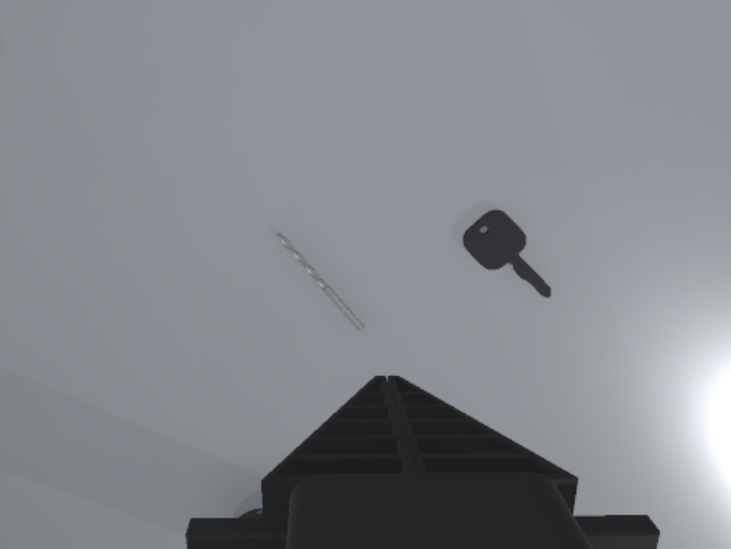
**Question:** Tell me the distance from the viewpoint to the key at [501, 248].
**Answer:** 26.5 centimetres.

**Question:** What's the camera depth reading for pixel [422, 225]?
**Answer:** 26.6 centimetres.

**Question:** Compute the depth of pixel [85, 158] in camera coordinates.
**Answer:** 25.9 centimetres.

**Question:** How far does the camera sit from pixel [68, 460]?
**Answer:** 32.2 centimetres.

